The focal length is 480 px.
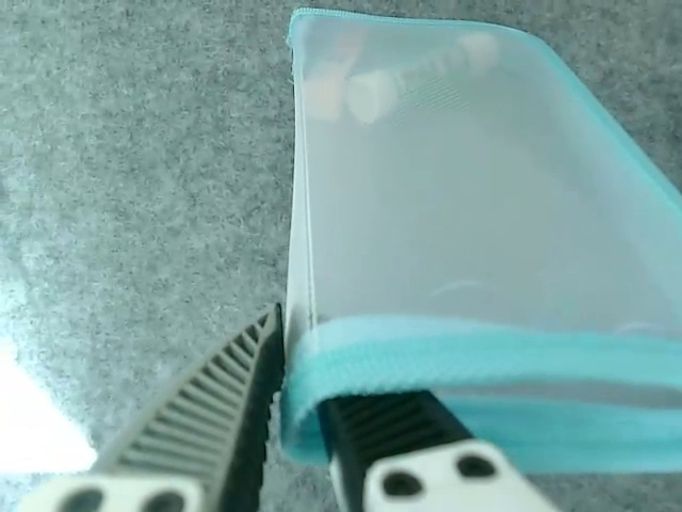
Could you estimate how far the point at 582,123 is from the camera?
0.776 ft

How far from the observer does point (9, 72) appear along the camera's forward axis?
0.761 ft

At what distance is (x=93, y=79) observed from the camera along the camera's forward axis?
23.2cm

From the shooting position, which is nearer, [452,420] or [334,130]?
[452,420]

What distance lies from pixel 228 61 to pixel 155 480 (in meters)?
0.21

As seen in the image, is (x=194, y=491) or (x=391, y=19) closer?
(x=194, y=491)

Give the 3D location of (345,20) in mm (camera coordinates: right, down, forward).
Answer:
(3, -116, 234)

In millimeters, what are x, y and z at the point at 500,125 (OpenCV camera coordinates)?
(77, -64, 232)

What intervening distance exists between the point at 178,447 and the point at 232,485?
0.01 metres

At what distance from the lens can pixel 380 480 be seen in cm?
7.2

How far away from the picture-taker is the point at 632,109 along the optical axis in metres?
0.23

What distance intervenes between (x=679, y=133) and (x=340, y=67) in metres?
0.17

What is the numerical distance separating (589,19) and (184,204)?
21.6 centimetres

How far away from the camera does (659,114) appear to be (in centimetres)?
23.3

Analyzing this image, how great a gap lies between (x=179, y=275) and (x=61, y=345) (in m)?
0.06

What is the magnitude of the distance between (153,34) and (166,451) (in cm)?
21.6

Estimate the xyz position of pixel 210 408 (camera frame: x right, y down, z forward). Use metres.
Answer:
(-0.025, 0.028, 0.091)

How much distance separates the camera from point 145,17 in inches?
9.18

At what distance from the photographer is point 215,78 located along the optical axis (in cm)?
23.3

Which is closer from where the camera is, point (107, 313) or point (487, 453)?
point (487, 453)

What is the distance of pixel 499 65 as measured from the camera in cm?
23.9
